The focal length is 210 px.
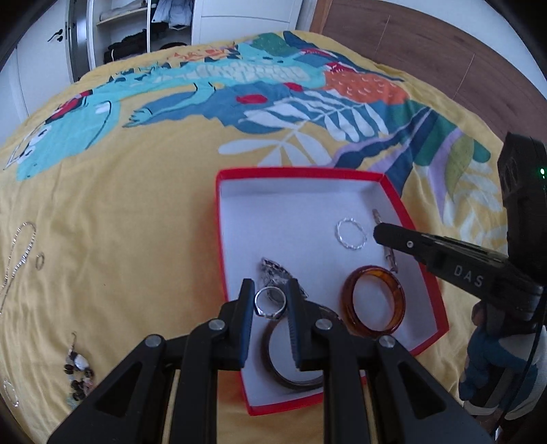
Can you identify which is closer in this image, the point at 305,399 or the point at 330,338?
the point at 330,338

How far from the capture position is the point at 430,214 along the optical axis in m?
0.229

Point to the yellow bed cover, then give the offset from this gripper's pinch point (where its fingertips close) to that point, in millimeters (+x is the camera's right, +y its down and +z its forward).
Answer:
(137,205), offset (-148, -63, 67)

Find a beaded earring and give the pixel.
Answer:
(77, 371)

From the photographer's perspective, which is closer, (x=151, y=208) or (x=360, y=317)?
(x=360, y=317)

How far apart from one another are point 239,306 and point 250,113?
323 mm

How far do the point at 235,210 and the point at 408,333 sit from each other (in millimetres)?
228

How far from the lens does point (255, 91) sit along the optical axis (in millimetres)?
377

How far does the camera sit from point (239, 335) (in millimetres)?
74

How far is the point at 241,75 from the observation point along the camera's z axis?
427 mm

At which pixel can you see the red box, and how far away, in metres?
[396, 200], 0.219 metres

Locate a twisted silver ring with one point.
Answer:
(350, 234)

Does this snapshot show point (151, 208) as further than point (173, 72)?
No

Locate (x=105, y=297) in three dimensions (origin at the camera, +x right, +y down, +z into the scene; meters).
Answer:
(-0.152, 0.062, 0.141)

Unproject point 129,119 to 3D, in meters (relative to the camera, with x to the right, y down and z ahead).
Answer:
(-0.258, -0.203, 0.279)

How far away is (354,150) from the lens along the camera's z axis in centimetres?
29.4

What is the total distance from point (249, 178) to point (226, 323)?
154 millimetres

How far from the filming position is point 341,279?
19.2cm

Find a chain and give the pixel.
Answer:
(21, 253)

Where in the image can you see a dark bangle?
(270, 362)

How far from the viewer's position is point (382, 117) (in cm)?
38.4

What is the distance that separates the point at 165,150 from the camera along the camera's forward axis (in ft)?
0.796

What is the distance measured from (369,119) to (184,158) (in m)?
0.386
